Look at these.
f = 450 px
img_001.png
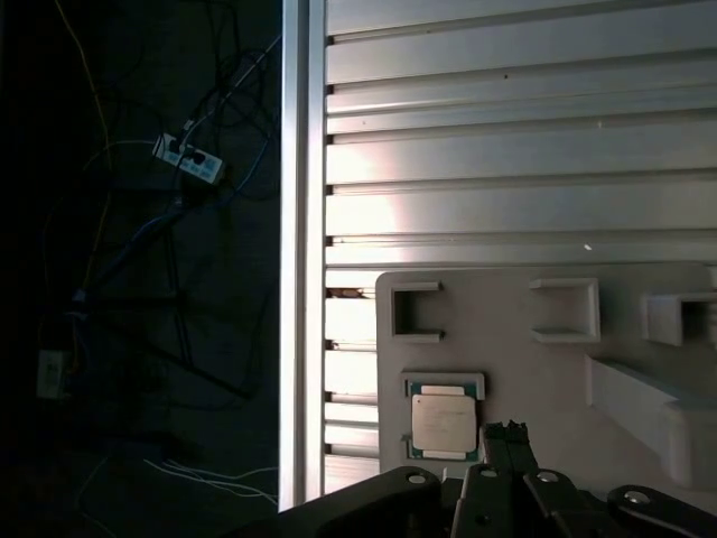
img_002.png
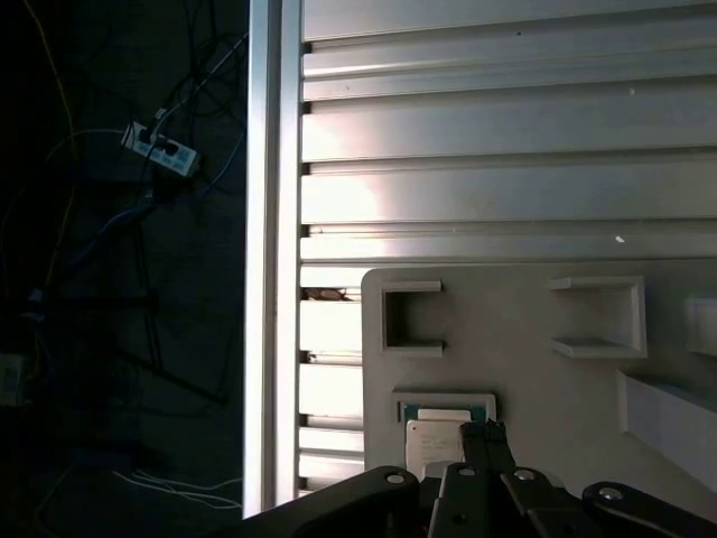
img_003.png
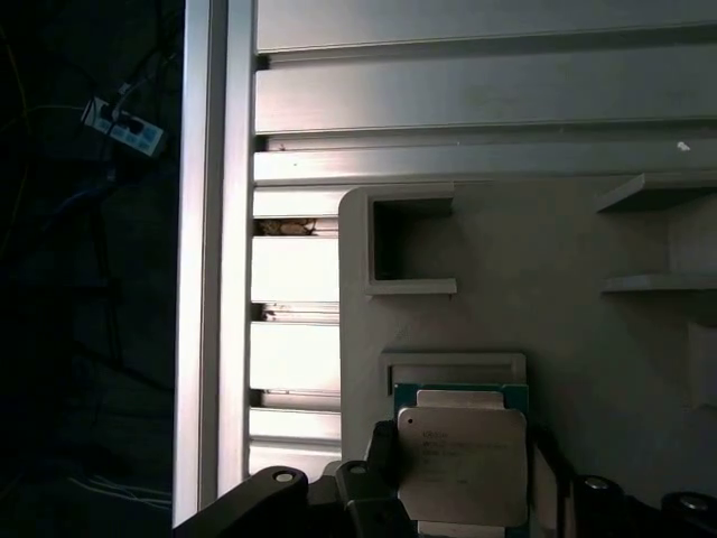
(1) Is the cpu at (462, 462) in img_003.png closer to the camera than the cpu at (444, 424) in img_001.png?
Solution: Yes
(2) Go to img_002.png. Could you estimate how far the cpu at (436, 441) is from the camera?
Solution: 24.2 cm
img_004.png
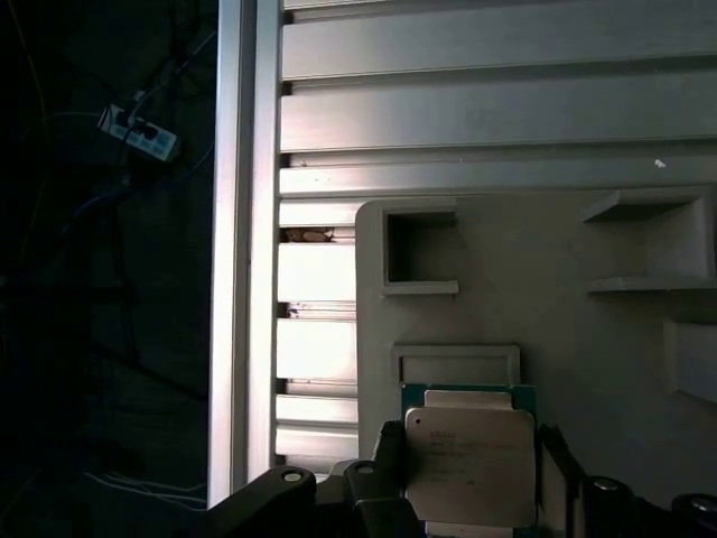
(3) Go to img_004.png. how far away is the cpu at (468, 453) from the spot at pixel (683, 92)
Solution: 18.7 cm
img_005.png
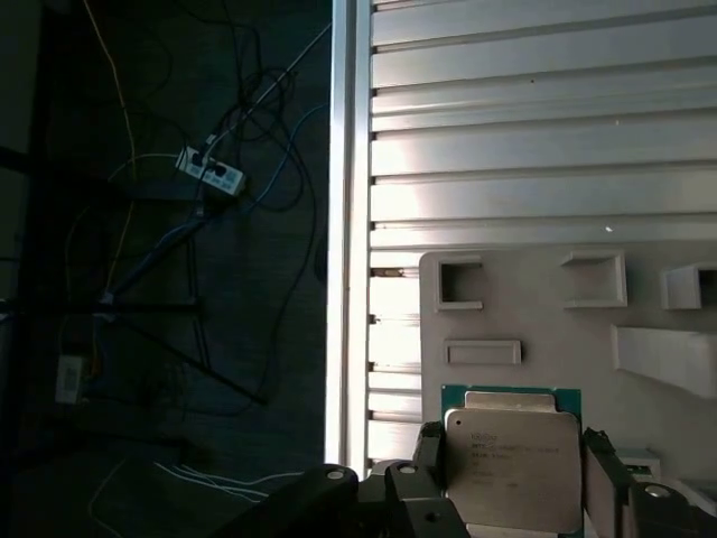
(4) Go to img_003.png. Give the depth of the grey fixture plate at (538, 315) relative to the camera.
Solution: 17.8 cm
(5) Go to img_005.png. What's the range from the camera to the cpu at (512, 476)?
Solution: 14.4 cm
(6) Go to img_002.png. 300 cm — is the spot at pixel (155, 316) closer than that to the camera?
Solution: Yes
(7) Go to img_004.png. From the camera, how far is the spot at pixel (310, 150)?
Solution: 23.1 cm
